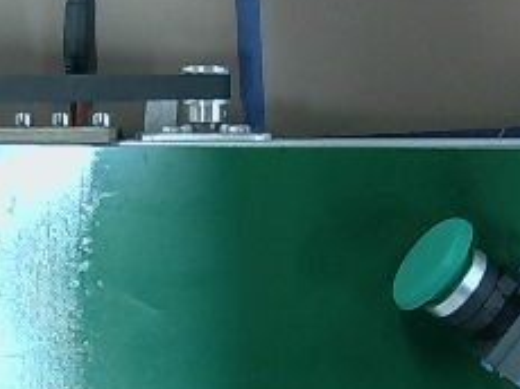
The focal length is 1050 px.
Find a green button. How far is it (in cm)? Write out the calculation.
Pixel: (435, 265)
Endpoints: (399, 307), (469, 224)
Size in the image = sqrt((469 - 399)**2 + (307 - 224)**2) = 109 px
Physical size ~ 4.0 cm
Distance from the camera = focal length * physical size / size in the image = 1050 * 4.0 / 109 = 38.5 cm
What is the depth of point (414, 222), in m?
0.39
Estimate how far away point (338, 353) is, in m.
0.40
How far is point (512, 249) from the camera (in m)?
0.39
